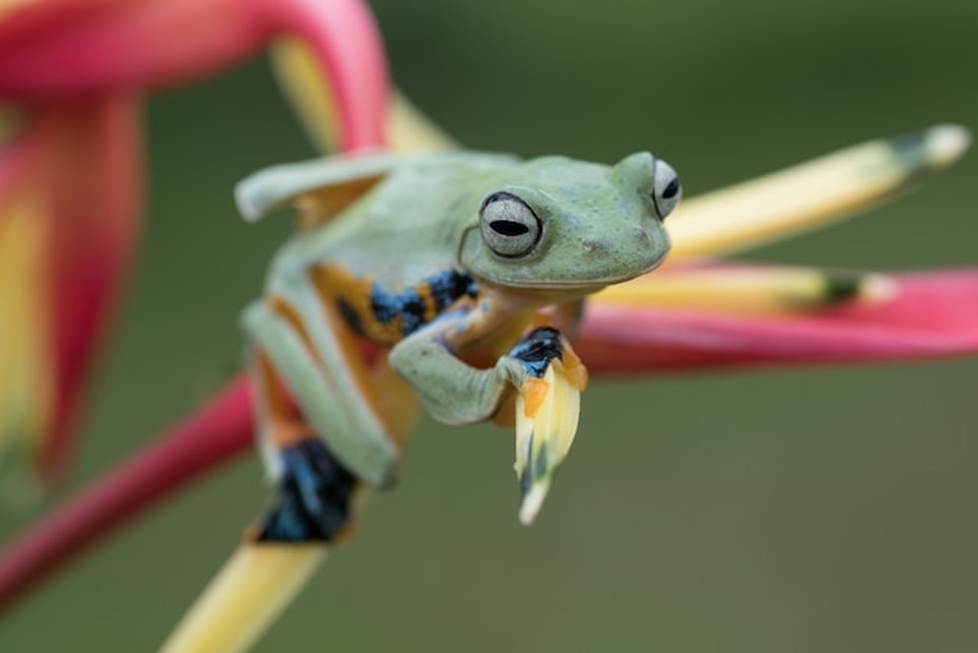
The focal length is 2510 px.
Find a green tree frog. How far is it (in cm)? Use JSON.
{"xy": [424, 299], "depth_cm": 27.4}
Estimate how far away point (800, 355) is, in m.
0.30
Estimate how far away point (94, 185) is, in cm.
36.6
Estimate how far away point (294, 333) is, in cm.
29.3
